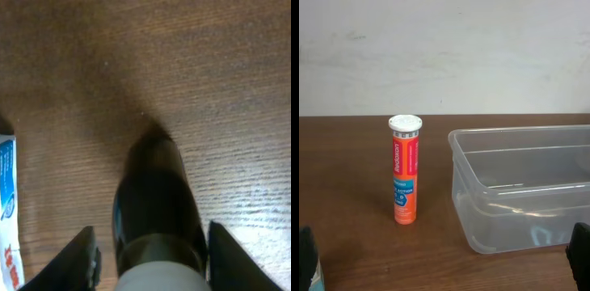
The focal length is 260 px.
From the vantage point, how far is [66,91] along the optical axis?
0.147m

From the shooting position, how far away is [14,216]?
160 mm

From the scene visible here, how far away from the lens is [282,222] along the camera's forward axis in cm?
17.0

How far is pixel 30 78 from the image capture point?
5.71 inches

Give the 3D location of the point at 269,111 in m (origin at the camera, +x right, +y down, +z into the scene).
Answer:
(0.070, -0.019, 0.149)

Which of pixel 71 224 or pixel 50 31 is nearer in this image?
pixel 50 31

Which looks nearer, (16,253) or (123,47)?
(123,47)

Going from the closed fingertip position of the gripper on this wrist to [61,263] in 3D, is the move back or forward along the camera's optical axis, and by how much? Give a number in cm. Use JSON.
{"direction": "back", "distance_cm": 2.9}

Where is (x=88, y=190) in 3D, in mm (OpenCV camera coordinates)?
(-36, 28, 164)

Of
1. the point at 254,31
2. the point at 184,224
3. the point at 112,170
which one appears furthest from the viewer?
the point at 112,170

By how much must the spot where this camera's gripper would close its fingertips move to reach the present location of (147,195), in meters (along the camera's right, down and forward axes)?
(0.003, -0.016, 0.001)

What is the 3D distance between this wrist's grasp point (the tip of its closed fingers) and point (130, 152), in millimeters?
69

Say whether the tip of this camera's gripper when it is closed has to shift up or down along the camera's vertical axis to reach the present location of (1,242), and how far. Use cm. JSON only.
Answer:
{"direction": "down", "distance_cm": 2.0}

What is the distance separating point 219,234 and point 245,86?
9.2 centimetres

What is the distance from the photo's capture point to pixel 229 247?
0.248 feet

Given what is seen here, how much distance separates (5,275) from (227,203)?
5.56 inches

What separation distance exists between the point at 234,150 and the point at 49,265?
0.121 m

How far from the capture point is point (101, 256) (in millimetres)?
179

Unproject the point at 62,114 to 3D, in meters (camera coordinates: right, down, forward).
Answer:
(-0.048, -0.018, 0.151)

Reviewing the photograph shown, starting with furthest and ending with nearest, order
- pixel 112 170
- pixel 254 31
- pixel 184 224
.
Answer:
pixel 112 170
pixel 254 31
pixel 184 224

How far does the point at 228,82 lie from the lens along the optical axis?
14.4 cm

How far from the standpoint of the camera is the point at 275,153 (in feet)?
0.511

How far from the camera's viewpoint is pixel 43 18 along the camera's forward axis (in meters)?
0.136

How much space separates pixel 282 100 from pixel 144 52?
8.1cm

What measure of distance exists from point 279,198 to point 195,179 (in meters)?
0.055

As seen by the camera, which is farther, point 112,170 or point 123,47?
point 112,170

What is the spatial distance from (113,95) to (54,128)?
4.0cm
